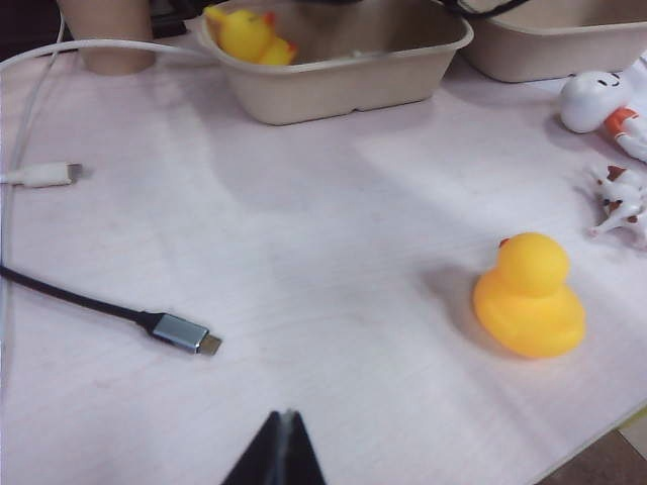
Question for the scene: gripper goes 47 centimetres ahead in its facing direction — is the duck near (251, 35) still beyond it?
No
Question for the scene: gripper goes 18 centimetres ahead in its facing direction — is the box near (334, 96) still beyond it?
Yes
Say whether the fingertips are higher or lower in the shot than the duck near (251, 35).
Lower
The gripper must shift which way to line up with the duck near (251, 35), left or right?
Left
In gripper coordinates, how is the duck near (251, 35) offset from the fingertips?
Left 4.8 centimetres, then up 5.2 centimetres, then forward 27.3 centimetres
